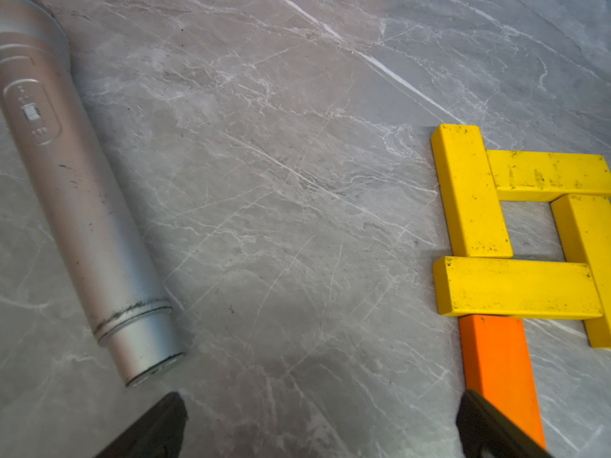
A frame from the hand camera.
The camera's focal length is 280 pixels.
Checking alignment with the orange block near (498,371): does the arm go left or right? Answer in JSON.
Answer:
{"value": "right"}
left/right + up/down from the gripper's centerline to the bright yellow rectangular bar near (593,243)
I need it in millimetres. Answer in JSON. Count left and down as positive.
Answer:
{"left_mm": -168, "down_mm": -10}
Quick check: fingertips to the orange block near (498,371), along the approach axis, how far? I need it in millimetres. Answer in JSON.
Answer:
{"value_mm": 39}
